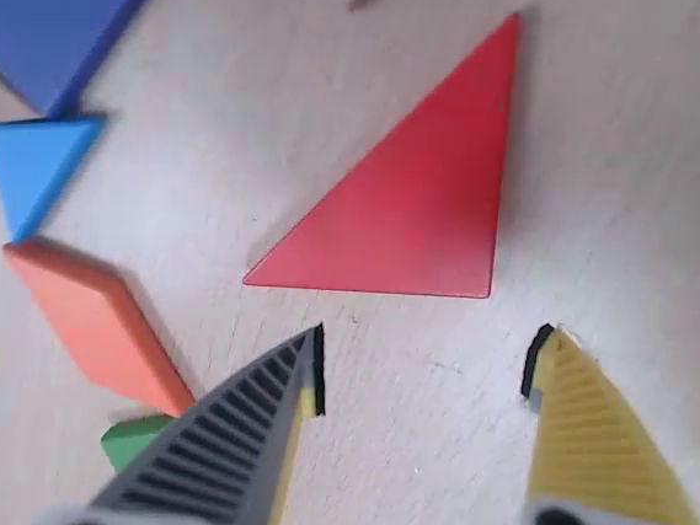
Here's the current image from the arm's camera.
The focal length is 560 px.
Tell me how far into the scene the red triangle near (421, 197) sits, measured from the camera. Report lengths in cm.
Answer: 14.3 cm
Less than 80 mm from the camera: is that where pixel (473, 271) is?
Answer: No
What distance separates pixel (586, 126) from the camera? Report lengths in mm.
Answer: 135 mm
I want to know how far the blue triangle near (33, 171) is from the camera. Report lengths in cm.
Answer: 16.0 cm
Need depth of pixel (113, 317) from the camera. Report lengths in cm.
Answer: 17.0 cm
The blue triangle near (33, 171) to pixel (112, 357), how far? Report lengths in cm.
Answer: 6.0 cm
